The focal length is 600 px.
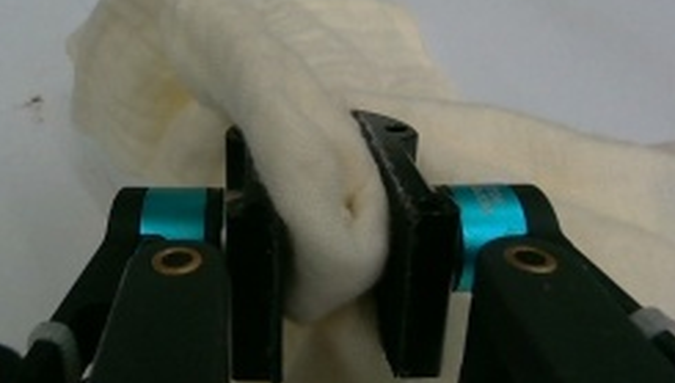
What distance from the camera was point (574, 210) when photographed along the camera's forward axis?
17.4 cm

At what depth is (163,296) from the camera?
0.06 meters

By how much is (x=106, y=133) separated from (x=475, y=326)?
0.449ft

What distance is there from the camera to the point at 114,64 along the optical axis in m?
0.17

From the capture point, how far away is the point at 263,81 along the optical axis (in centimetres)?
10.3

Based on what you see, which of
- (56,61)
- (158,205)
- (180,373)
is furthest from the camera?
(56,61)

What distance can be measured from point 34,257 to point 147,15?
0.291 ft

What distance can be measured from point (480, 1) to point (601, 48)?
4.8 cm

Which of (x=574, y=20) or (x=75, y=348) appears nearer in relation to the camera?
(x=75, y=348)

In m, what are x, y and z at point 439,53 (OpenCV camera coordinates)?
(0.038, -0.052, 0.230)

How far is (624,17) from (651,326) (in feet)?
0.67

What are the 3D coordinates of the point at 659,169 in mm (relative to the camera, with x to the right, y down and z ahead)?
(89, -7, 182)

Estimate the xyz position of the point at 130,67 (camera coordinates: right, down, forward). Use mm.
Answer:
(-60, -36, 166)

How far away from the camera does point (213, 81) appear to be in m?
0.12

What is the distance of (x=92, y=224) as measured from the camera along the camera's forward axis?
19.1 centimetres

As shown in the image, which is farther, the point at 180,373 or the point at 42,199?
the point at 42,199

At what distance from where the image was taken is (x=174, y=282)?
2.54 inches

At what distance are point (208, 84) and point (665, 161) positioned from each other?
134mm

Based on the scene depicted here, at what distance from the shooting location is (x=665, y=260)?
7.23 inches

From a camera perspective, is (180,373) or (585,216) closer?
(180,373)

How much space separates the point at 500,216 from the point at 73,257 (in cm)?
14.7

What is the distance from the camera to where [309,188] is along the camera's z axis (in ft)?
0.30

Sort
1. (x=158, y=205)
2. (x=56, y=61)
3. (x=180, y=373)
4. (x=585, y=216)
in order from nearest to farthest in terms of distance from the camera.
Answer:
(x=180, y=373), (x=158, y=205), (x=585, y=216), (x=56, y=61)
